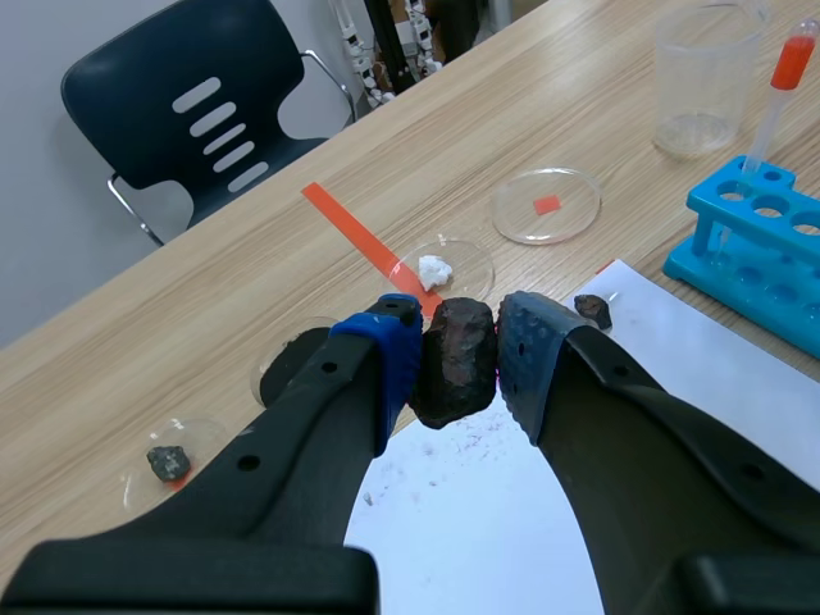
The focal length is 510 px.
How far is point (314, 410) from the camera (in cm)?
8.8
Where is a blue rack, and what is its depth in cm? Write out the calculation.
Position in the image: (764, 274)
Edge pixels: (735, 309), (799, 193)
Apparent span = sqrt((799 - 735)^2 + (309 - 193)^2) = 132 px
Physical span ≈ 7.6 cm
Distance from the camera = focal length * physical span / apparent span = 510 * 7.6 / 132 = 29.4 cm
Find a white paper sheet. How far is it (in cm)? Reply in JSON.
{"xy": [463, 518], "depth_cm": 29.5}
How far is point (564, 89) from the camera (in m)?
0.535
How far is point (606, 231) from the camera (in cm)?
40.0
